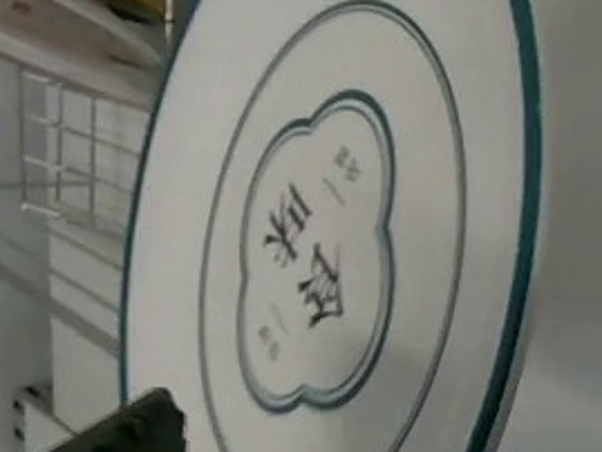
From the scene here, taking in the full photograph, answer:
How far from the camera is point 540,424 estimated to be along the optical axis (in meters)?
0.391

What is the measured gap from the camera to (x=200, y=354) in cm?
22.6

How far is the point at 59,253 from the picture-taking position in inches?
31.93

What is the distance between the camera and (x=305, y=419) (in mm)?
179

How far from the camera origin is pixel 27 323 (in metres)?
0.942

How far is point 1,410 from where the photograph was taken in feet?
3.110

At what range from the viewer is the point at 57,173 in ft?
2.543

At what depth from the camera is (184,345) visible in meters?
0.234

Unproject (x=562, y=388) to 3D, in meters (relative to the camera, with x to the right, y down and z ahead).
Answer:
(0.117, 0.072, 0.379)

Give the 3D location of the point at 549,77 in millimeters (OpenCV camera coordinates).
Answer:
(107, -65, 373)

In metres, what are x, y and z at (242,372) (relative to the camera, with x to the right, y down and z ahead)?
(-0.013, 0.034, 0.207)

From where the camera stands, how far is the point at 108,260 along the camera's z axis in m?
0.727
